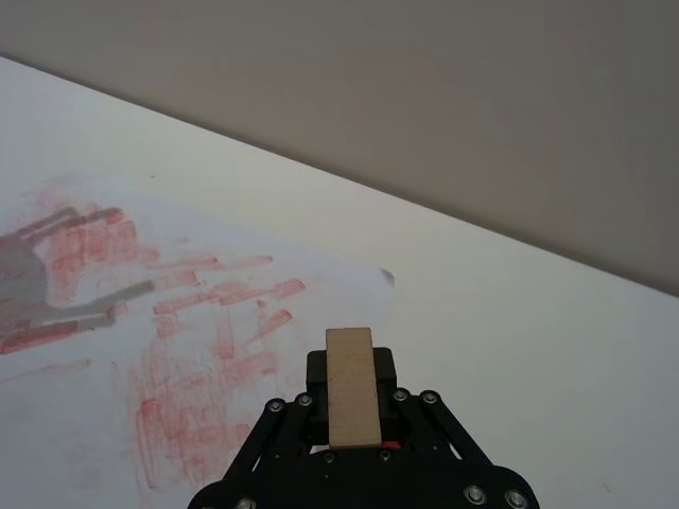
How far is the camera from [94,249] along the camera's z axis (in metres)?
0.285

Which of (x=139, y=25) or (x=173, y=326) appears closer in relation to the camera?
(x=173, y=326)

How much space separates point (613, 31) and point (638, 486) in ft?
0.782

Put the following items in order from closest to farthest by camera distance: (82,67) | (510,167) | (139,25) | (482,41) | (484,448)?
(484,448)
(482,41)
(510,167)
(139,25)
(82,67)

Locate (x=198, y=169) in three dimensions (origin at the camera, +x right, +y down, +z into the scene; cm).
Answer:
(-11.5, -6.9, 33.6)

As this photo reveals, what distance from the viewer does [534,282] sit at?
28.2cm

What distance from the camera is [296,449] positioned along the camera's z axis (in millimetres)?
120

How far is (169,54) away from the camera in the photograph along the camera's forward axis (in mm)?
371

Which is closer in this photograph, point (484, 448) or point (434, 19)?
point (484, 448)

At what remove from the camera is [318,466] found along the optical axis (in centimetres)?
10.8

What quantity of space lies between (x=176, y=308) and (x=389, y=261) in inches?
5.60

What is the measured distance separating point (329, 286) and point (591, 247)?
19.8cm

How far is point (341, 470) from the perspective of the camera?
10.6 centimetres

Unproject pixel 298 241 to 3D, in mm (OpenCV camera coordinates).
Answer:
(-30, -9, 294)

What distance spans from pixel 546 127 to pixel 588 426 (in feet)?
0.600

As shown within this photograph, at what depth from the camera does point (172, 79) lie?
39.1 cm

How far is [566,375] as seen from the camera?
243 mm

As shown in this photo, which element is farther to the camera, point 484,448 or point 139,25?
point 139,25

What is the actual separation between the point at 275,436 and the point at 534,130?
9.88 inches

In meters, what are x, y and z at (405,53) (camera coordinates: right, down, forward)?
(0.045, -0.138, 0.286)

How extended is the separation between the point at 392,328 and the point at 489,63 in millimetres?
179

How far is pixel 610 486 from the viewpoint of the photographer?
209 millimetres

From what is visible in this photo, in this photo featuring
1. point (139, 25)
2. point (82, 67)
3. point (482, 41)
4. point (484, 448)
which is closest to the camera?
point (484, 448)
